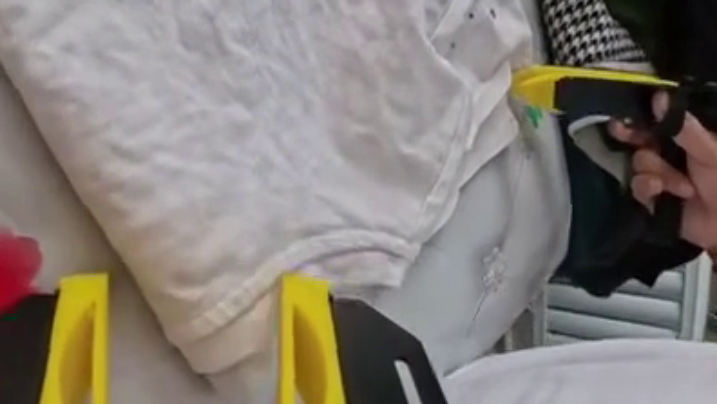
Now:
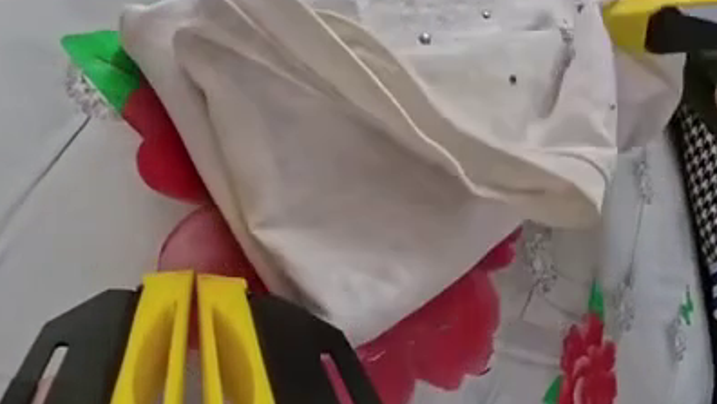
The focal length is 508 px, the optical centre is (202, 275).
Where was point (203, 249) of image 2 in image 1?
out of view
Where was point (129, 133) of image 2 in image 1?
out of view
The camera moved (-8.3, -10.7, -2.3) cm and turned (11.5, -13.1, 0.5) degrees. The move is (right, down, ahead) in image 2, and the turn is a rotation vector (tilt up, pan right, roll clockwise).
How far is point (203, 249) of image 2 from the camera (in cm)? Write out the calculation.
Same point in image 1: out of view, so can't triangulate
Depth by eye ≈ 19.4 cm
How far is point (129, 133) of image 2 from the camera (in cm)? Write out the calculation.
Same point in image 1: out of view, so can't triangulate
Depth by eye ≈ 19.0 cm
